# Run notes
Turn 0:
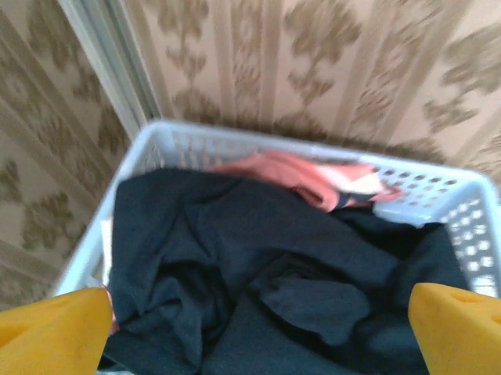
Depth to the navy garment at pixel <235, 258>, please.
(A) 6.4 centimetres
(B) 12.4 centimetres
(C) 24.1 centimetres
C
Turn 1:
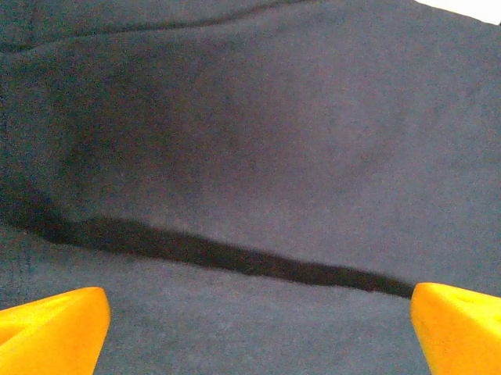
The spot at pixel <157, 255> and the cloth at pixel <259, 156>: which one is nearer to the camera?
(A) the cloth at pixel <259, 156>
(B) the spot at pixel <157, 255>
B
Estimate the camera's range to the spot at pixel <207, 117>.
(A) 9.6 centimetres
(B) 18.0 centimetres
B
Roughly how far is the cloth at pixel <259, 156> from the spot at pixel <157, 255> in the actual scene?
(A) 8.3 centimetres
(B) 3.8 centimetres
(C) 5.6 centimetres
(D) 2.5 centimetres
A
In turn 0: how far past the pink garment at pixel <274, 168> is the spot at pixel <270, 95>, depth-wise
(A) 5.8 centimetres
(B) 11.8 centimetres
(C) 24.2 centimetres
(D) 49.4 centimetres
A
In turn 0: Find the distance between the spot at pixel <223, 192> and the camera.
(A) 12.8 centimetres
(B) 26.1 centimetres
B
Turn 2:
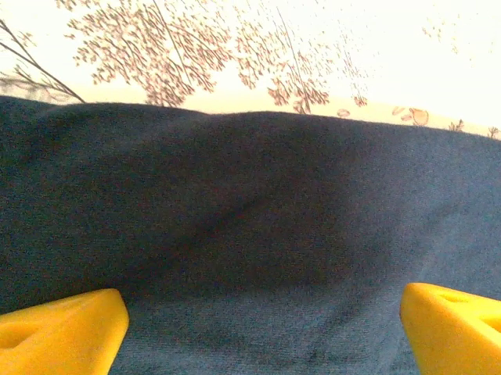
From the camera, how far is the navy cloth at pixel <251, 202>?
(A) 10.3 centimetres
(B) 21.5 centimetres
A
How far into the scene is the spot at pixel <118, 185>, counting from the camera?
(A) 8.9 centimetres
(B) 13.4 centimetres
A
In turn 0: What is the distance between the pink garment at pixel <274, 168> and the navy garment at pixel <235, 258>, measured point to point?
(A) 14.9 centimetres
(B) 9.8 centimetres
B
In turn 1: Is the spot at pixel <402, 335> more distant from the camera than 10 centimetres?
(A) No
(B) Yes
B
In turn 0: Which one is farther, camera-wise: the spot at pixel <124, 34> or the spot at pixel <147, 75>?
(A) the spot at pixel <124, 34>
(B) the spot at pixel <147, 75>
B
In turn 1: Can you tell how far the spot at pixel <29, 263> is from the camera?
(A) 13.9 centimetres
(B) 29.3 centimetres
A
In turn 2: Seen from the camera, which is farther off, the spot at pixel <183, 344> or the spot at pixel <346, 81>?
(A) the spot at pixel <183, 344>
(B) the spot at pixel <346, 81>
B
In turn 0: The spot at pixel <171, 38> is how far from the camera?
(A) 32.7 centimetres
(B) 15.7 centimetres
A
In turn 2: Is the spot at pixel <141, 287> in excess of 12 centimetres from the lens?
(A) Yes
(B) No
B
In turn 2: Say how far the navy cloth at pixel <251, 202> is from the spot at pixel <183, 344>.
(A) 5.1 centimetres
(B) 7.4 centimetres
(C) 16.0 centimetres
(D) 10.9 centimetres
A
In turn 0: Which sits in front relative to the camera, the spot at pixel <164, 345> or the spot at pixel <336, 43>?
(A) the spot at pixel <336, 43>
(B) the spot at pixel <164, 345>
B
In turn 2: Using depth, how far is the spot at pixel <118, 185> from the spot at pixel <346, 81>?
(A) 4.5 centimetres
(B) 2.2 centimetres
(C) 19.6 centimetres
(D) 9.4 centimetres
D
